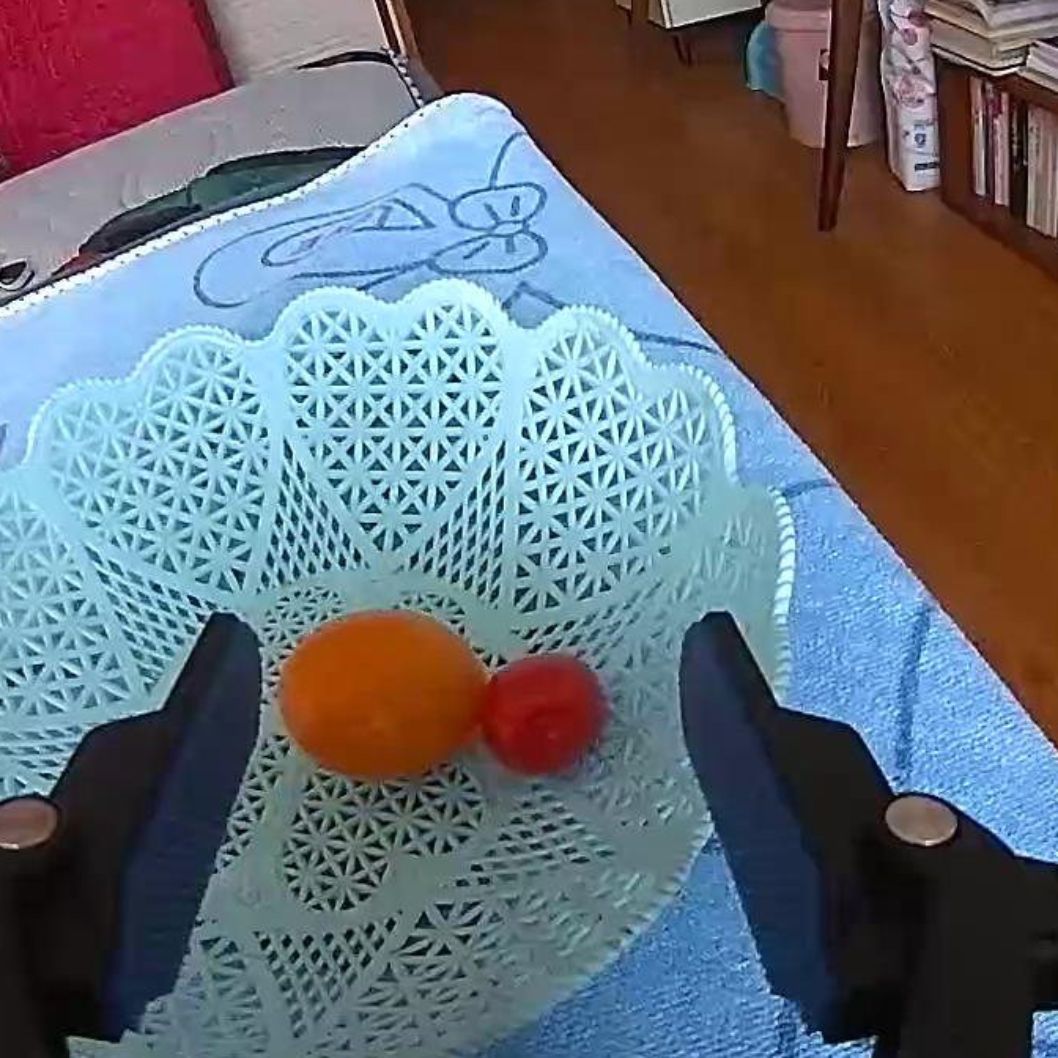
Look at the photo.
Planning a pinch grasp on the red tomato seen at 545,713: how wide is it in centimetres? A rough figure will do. Roughly 3 centimeters.
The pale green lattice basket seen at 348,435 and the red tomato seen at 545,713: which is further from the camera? The pale green lattice basket.
